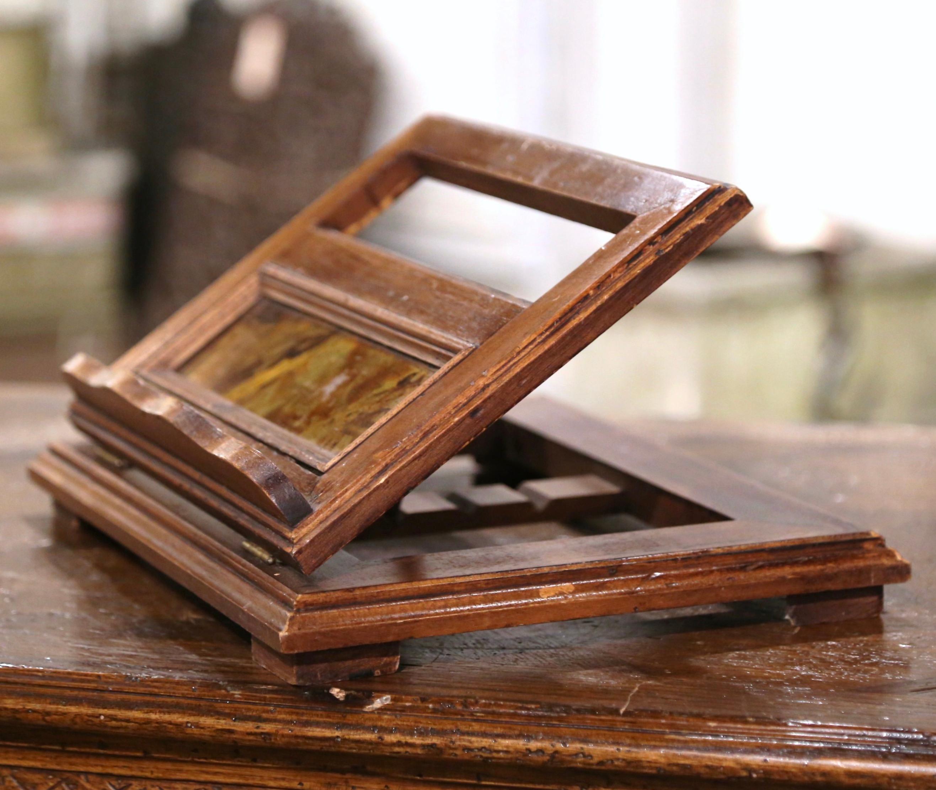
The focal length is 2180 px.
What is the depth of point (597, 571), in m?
1.046
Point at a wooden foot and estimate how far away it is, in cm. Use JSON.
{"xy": [327, 664], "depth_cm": 101.8}
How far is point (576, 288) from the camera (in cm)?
104.7
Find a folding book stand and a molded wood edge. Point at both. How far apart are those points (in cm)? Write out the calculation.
Folding book stand: pixel (404, 393), depth ~ 107.8 cm
Molded wood edge: pixel (187, 436), depth ~ 105.9 cm
Offset in the image plane ~ 10.7 cm
Depth offset = 107.8 - 105.9 = 1.9 cm
Straight-line distance = sqrt(offset in the image plane**2 + depth offset**2) = sqrt(10.7**2 + 1.9**2) = 10.9 cm
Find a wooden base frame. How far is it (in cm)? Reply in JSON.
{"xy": [496, 544], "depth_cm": 117.1}
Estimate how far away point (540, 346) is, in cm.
103.6
